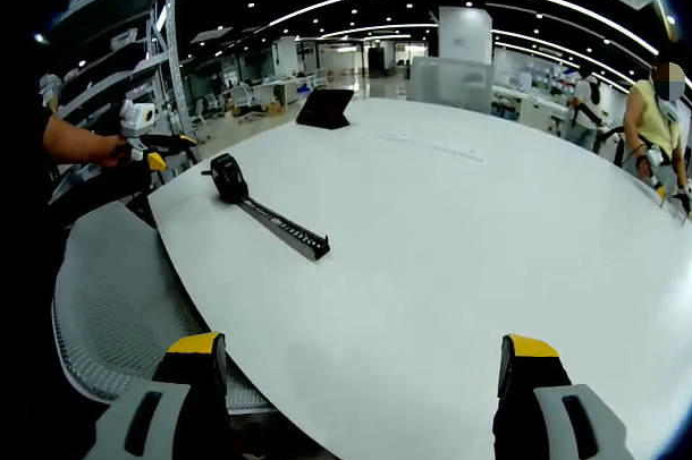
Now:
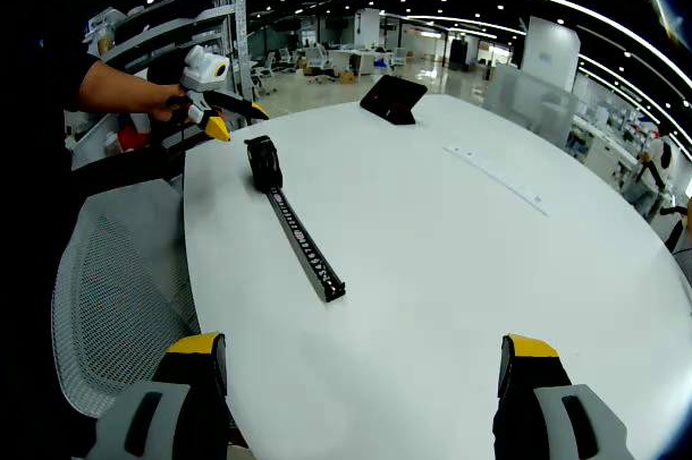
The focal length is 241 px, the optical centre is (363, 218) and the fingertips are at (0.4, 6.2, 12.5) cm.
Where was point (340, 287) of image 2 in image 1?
[324, 243]
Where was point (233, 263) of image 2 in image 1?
[221, 260]
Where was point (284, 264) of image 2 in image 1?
[268, 246]
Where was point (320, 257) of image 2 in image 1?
[299, 229]
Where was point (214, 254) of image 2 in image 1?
[201, 261]
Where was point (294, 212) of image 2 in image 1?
[265, 207]
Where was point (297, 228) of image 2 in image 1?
[272, 216]
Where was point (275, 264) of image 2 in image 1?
[260, 249]
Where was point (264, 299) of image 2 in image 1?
[259, 277]
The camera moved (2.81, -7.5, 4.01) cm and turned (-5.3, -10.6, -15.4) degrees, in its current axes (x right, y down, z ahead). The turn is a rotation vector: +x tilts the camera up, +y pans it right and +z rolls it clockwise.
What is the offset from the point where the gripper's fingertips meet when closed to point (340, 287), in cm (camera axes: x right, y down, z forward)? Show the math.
In image 1: (324, 243)
Lens distortion: small
Without the rotation = (324, 243) rotated by (5.3, 10.6, 15.4) degrees = (366, 215)
Disparity in y = 215 - 287 = -72 px
Pixels from centre = 215 - 218 = -3 px
Depth = (focal length * move down - pixels from centre * move ahead) / disparity = (241 * (-7.5) - (-3) * 4.01) / (-72) = (-1807.5 - (-12.03)) / (-72) = -1795.47 / (-72) = 24.9 cm
Right of the camera ~ -2.5 cm
Down from the camera ~ 7.4 cm
From the fingertips = (right, down, depth) - fingertips = (-2.5, 7.4, 24.9) - (0.4, 6.2, 12.5) = (-2.9, 1.2, 12.4) cm
If I closed now, would that point be between the fingertips? no
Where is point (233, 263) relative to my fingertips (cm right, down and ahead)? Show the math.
In image 1: (221, 260)
Lens distortion: too large to triangulate
Estimated depth ~ 28.1 cm
Right of the camera ~ -17.2 cm
Down from the camera ~ 5.9 cm
From the fingertips = (right, down, depth) - fingertips = (-17.2, 5.9, 28.1) - (0.4, 6.2, 12.5) = (-17.6, -0.3, 15.6) cm
If I closed now, would that point be between the fingertips? no
